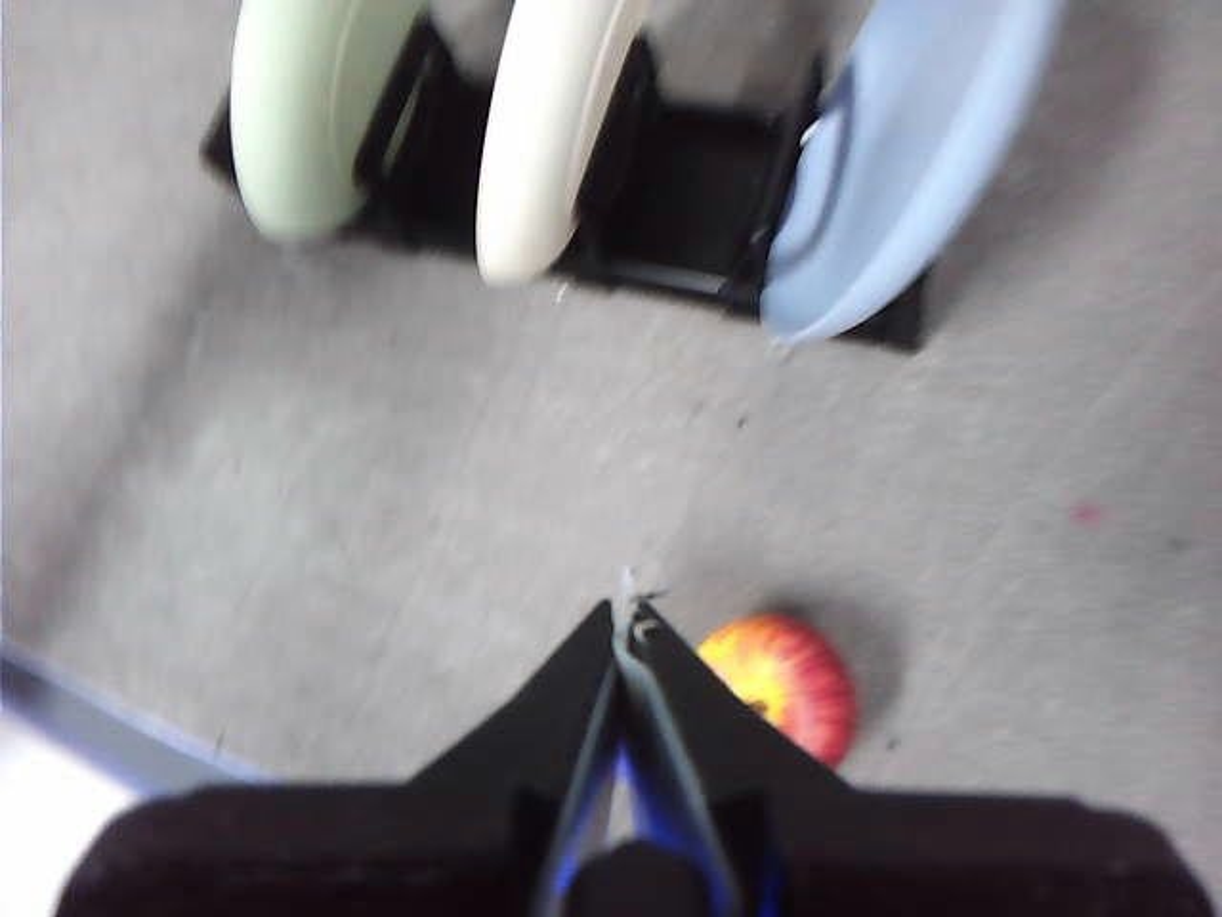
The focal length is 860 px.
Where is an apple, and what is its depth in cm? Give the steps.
Location: (781, 684)
Edge pixels: (726, 622), (855, 726)
Span in pixels = sqrt((855 - 726)**2 + (726 - 622)**2) = 166 px
Physical span ~ 6.4 cm
Distance = focal length * physical span / span in pixels = 860 * 6.4 / 166 = 33.2 cm
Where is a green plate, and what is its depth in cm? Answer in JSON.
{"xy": [308, 106], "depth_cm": 39.5}
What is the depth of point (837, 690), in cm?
33.7
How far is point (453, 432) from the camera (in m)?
0.48
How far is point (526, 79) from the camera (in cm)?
30.9
